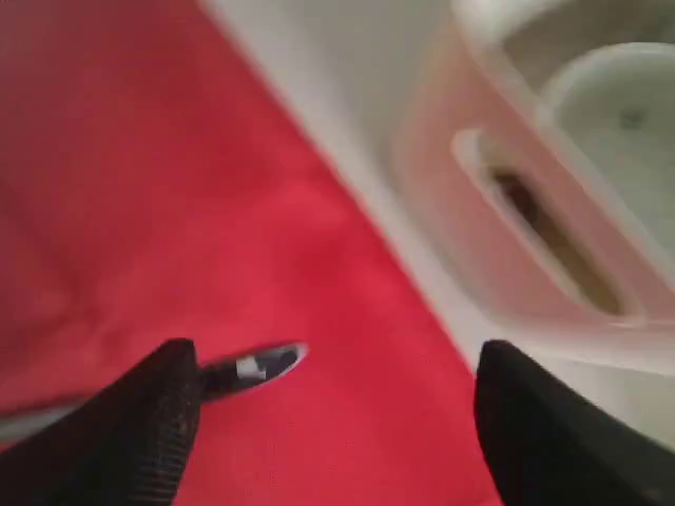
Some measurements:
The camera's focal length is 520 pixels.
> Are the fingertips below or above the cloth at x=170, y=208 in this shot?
below
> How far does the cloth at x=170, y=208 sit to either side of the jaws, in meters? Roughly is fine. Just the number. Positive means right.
-0.08
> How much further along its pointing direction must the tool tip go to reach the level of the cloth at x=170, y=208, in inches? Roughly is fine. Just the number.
6
